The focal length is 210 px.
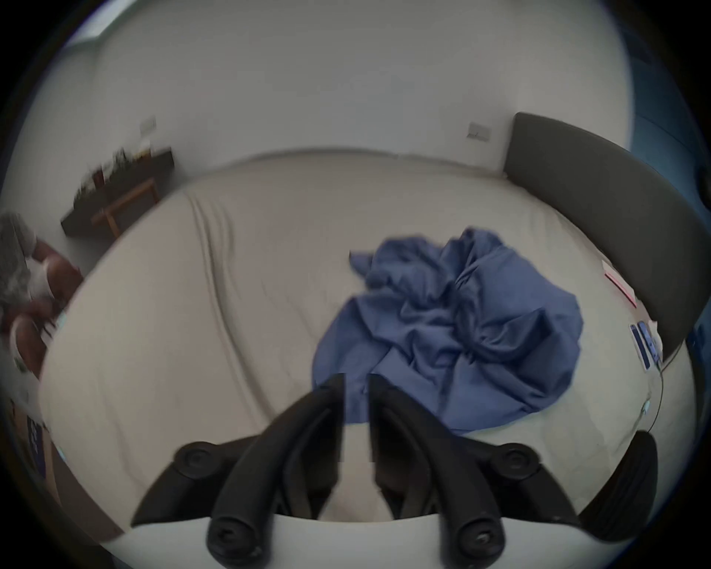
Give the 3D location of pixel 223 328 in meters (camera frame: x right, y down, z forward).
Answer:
(-0.160, 0.052, 0.218)

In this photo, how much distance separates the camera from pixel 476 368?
190 mm

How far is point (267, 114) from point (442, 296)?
1.289 m

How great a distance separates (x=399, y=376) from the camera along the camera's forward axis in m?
0.182

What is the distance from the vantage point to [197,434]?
5.10 inches

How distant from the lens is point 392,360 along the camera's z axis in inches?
7.61

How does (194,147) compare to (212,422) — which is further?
(194,147)

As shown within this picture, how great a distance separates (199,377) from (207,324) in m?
0.072

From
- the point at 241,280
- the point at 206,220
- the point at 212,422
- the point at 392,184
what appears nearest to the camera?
the point at 212,422

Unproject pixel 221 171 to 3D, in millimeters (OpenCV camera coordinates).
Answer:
(-664, -565, 804)

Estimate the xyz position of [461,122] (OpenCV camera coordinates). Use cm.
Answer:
(64.9, -100.3, 93.1)

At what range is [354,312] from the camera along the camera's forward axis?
229 millimetres

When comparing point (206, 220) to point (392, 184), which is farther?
point (392, 184)

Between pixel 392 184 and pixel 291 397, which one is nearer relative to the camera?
pixel 291 397

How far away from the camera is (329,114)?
904 millimetres

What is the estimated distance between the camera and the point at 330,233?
1.173 ft

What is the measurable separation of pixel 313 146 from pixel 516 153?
4.259 feet

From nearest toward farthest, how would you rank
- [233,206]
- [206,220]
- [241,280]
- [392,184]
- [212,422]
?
[212,422], [241,280], [206,220], [233,206], [392,184]

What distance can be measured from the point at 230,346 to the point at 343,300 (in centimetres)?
14.3

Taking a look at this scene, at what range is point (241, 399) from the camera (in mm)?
163

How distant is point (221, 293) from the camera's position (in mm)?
256

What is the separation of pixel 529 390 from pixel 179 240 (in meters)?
0.657

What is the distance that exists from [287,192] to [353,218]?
0.784ft
